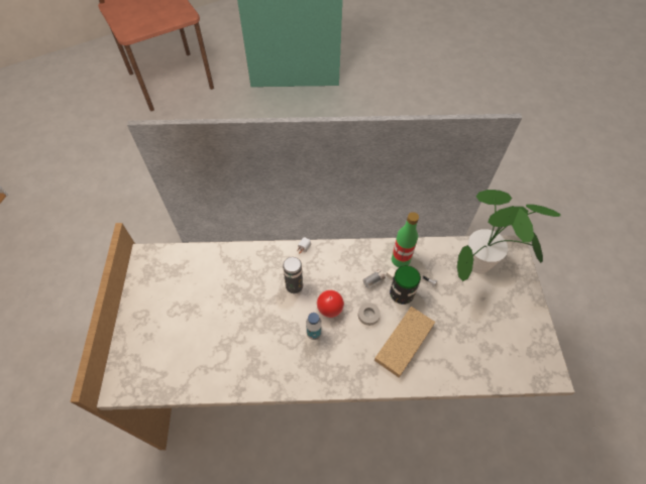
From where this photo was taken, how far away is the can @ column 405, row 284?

Measured from the camera, the can @ column 405, row 284 is 1.27 metres away.

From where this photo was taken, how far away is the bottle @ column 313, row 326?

Measured from the camera, the bottle @ column 313, row 326 is 1.23 metres away.

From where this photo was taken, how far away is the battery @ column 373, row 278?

Measured from the camera, the battery @ column 373, row 278 is 1.37 metres away.

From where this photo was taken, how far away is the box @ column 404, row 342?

Measured from the camera, the box @ column 404, row 342 is 1.27 metres away.

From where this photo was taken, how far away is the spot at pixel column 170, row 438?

Measured from the camera, the spot at pixel column 170, row 438 is 1.76 metres away.

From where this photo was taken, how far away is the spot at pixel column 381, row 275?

Measured from the camera, the spot at pixel column 381, row 275 is 1.38 metres away.

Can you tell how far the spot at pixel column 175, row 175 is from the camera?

The z-distance from the camera to the spot at pixel column 175, row 175 is 1.71 metres.

